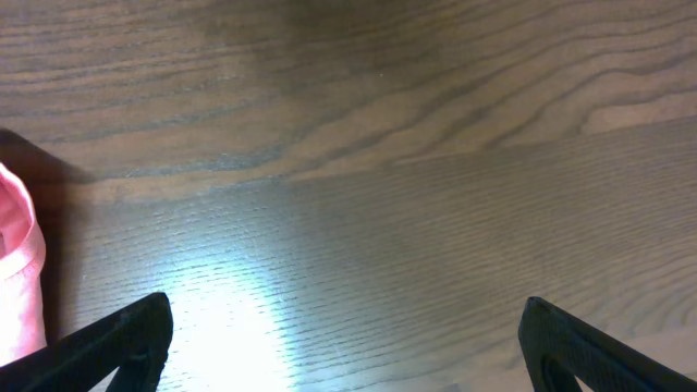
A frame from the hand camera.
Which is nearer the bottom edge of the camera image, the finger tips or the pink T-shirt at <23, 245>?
The finger tips
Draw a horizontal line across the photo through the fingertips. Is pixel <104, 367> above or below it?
Below
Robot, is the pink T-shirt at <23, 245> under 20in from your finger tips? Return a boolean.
True
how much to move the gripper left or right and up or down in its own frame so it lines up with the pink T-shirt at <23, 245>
7.1in to the left, 1.4in down
